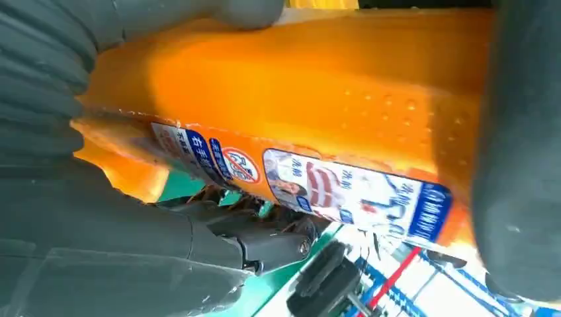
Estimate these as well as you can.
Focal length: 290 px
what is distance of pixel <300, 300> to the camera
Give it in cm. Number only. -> 91.7
